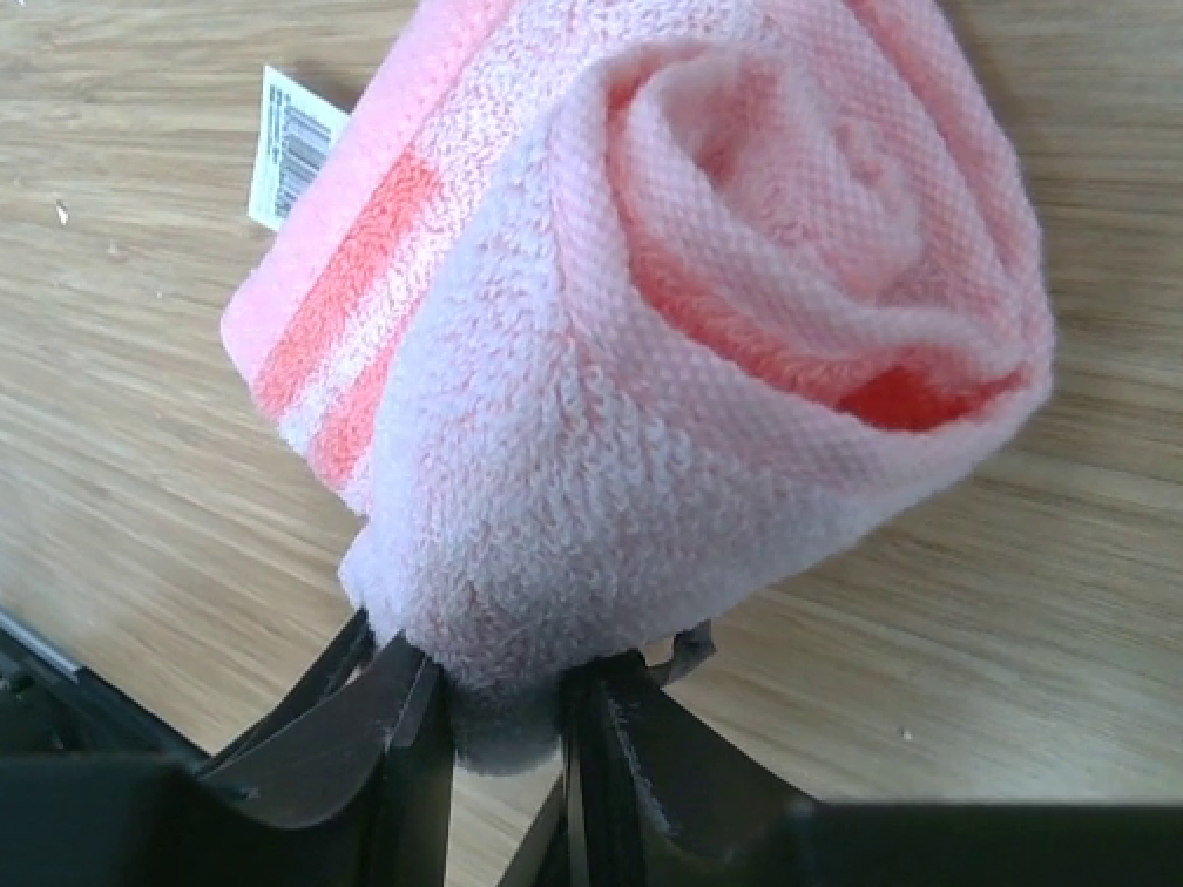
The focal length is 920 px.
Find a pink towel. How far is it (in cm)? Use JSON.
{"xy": [651, 287], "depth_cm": 9.4}
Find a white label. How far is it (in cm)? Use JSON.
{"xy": [301, 123], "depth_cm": 17.8}
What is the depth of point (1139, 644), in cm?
12.2
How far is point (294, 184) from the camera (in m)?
0.187
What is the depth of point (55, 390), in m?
0.313
